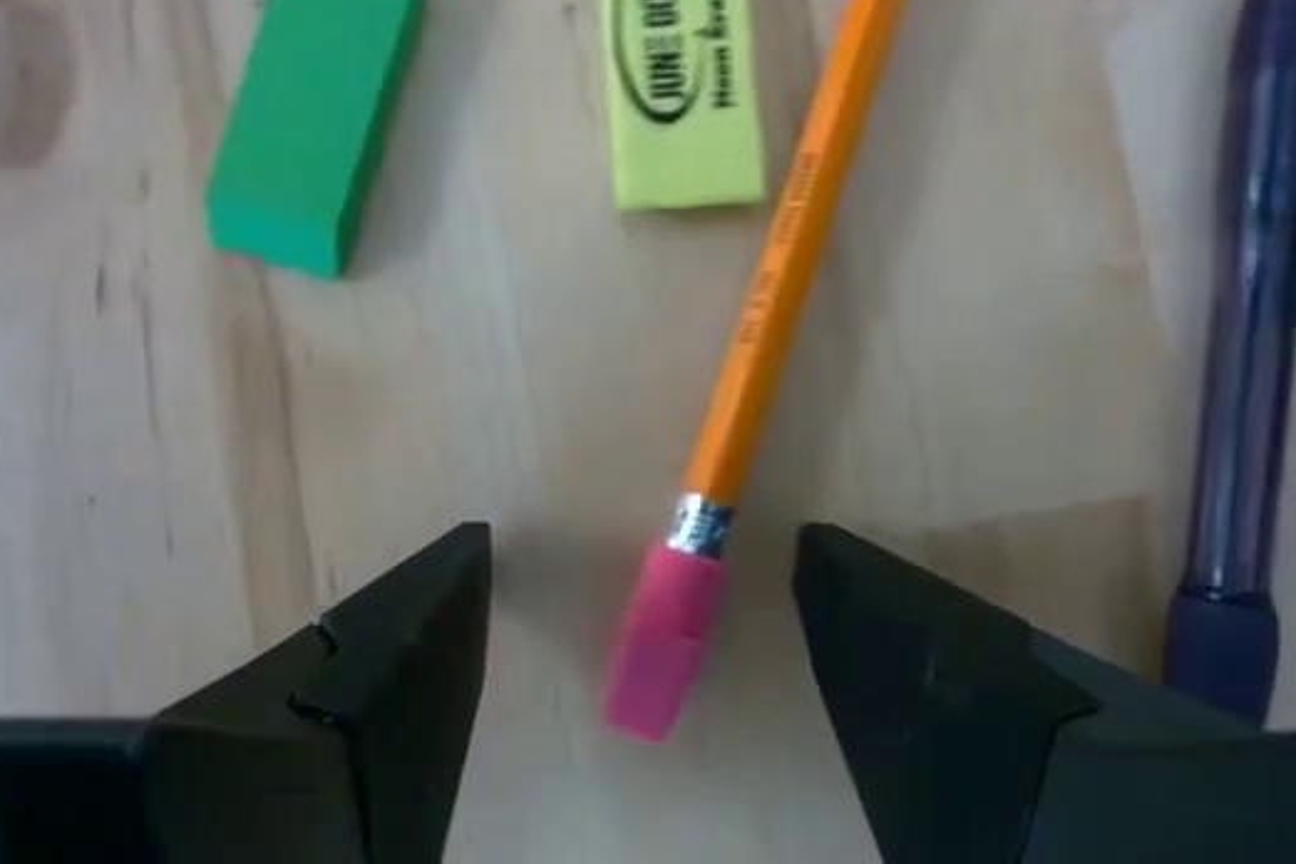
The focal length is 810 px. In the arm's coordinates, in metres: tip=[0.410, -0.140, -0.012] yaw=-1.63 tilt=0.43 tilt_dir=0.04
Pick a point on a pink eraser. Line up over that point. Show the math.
Pink eraser: pixel (671, 612)
Going straight down, the gripper lands at: (661, 564)
Offset right in the picture: about 0.000 m
Offset up in the picture: about -0.005 m
Picture right, in the arm's axes = (cos(yaw), sin(yaw)) = (cos(-1.63), sin(-1.63)) = (-0.059, -0.998)
Picture up, in the arm's axes = (-sin(yaw), cos(yaw)) = (0.998, -0.059)
Move = offset right * picture right + offset up * picture up = 0.000 * (-0.059, -0.998) + (-0.005) * (0.998, -0.059) = (-0.005, 0.000) m
Goal = tip + move = (0.410, -0.140) + (-0.005, 0.000) = (0.405, -0.140) m
Length of the move = sqrt((-0.005)^2 + 0.000^2) = 0.005 m
Already lined up (within 0.02 m)? 0.005 < 0.02, so yes
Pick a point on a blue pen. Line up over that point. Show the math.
Blue pen: pixel (1289, 98)
Going straight down, the gripper lands at: (661, 564)
Offset right in the picture: about 0.083 m
Offset up in the picture: about 0.062 m
Picture right, in the arm's axes = (cos(yaw), sin(yaw)) = (cos(-1.63), sin(-1.63)) = (-0.059, -0.998)
Picture up, in the arm's axes = (-sin(yaw), cos(yaw)) = (0.998, -0.059)
Move = offset right * picture right + offset up * picture up = 0.083 * (-0.059, -0.998) + 0.062 * (0.998, -0.059) = (0.057, -0.086) m
Goal = tip + move = (0.410, -0.140) + (0.057, -0.086) = (0.467, -0.226) m
Length of the move = sqrt(0.057^2 + (-0.086)^2) = 0.103 m
Already lined up (within 0.02 m)? 0.103 >= 0.02, so no
